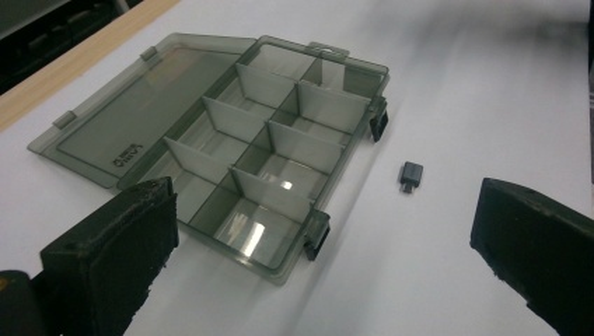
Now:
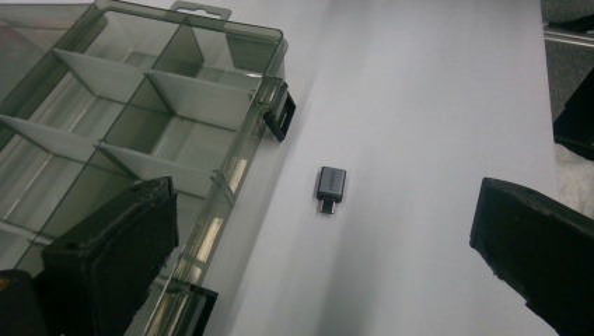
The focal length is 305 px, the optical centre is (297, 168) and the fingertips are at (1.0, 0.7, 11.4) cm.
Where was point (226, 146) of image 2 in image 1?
[336, 140]
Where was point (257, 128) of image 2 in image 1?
[362, 128]
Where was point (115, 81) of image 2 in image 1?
[265, 87]
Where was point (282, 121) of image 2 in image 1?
[379, 128]
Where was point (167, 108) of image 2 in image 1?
[297, 110]
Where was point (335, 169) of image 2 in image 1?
[415, 164]
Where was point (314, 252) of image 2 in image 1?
[396, 216]
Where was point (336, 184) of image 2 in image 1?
[416, 174]
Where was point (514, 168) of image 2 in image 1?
[556, 182]
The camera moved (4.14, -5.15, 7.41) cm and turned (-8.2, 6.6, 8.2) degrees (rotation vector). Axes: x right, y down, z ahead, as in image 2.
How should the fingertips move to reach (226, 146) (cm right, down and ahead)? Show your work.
In image 1: (336, 140)
Lens distortion: small
Without the rotation = (336, 140) rotated by (8.2, -6.6, -8.2) degrees = (294, 93)
Parallax in x = 294 - 226 = 68 px
Pixels from centre = 294 - 297 = -3 px
Depth = (focal length × move right - pixels from centre × move ahead) / parallax = (305 × 4.14 - (-3) × 7.41) / 68 = (1262.7 - (-22.23)) / 68 = 1284.93 / 68 = 18.9 cm
Right of the camera = (x - centre x) × depth / focal length = (226 - 297) × 18.9 / 305 = -4.4 cm
Down from the camera = (y - centre y) × depth / focal length = (146 - 168) × 18.9 / 305 = -1.4 cm
Offset = (right, down, depth) - fingertips = (-4.4, -1.4, 18.9) - (1.0, 0.7, 11.4) = (-5.4, -2.1, 7.5) cm
Between the fingers? no
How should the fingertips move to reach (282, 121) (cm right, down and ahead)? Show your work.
In image 1: (379, 128)
Lens distortion: small
Without the rotation = (379, 128) rotated by (8.2, -6.6, -8.2) degrees = (335, 75)
Parallax in x = 335 - 282 = 53 px
Pixels from centre = 335 - 297 = 38 px
Depth = (focal length × move right - pixels from centre × move ahead) / parallax = (305 × 4.14 - 38 × 7.41) / 53 = (1262.7 - 281.58) / 53 = 981.12 / 53 = 18.5 cm
Right of the camera = (x - centre x) × depth / focal length = (282 - 297) × 18.5 / 305 = -0.9 cm
Down from the camera = (y - centre y) × depth / focal length = (121 - 168) × 18.5 / 305 = -2.9 cm
Offset = (right, down, depth) - fingertips = (-0.9, -2.9, 18.5) - (1.0, 0.7, 11.4) = (-1.9, -3.6, 7.1) cm
Between the fingers? no
